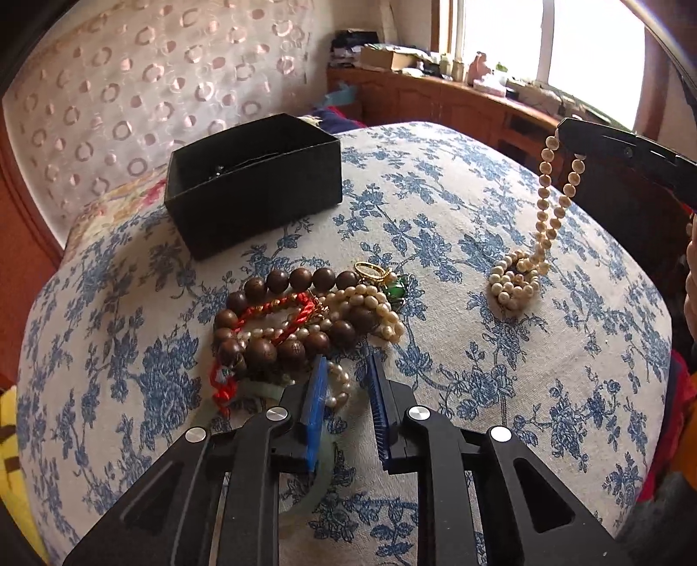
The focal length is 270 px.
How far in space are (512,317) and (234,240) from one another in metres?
0.20

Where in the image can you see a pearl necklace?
(543, 204)

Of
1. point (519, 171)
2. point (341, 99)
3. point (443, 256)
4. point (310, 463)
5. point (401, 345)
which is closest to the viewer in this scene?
point (310, 463)

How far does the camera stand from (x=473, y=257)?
0.17 meters

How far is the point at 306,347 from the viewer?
0.406ft

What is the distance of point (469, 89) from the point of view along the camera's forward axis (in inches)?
36.08

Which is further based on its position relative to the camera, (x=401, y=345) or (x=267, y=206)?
(x=267, y=206)

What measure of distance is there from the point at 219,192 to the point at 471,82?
1639 mm

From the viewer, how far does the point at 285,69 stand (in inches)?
55.02

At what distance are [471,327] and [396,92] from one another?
1.69m

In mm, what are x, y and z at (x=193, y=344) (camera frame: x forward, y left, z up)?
(138, 91, -29)

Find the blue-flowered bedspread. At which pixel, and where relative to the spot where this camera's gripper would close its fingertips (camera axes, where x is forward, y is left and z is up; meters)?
(478,348), offset (0.003, -0.072, 0.006)

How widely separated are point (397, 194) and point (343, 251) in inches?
3.36

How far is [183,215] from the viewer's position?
0.14 meters

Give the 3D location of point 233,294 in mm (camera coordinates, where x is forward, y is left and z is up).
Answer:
(144, 66, 1)

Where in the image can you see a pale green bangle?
[320,483]

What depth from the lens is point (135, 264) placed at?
0.18 metres

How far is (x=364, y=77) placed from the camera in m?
1.36

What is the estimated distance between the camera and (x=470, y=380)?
0.12 m

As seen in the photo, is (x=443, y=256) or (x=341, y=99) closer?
(x=443, y=256)
